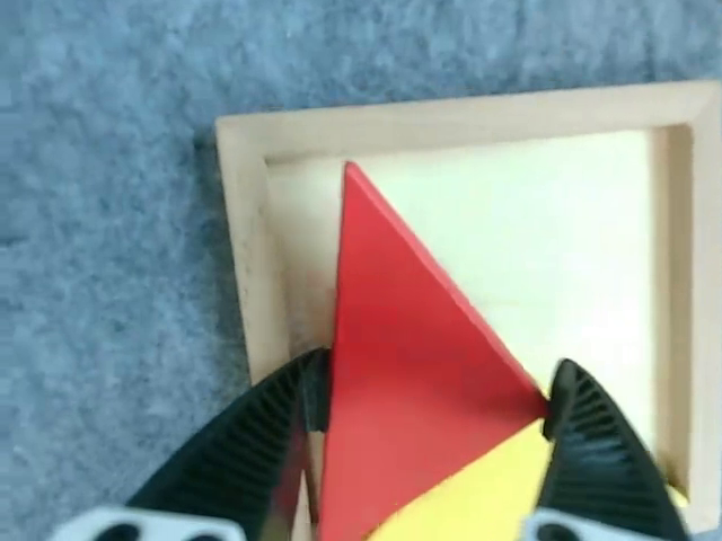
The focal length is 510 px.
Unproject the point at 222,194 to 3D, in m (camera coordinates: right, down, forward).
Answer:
(-0.035, -0.018, 0.117)

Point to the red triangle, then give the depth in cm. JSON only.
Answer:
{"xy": [406, 361], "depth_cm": 10.7}

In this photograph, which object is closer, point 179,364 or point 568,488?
point 568,488

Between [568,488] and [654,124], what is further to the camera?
[654,124]

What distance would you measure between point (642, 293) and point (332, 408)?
8.7 cm

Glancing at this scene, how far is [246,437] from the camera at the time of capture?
0.091 meters

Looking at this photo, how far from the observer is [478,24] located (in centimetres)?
12.1

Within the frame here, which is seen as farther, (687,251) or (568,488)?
(687,251)

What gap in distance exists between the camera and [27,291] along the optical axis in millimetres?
114

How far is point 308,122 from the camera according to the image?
4.33 inches

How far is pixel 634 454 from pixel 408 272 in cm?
5.1

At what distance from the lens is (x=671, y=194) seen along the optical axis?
0.128 m

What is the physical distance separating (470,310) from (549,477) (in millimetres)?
34

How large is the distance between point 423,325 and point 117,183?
7.4 centimetres

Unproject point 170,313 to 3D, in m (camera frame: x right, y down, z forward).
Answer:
(-0.048, 0.010, 0.120)

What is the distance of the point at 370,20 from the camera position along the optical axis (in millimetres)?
117

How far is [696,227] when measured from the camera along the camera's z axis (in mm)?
127

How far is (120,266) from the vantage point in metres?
0.116
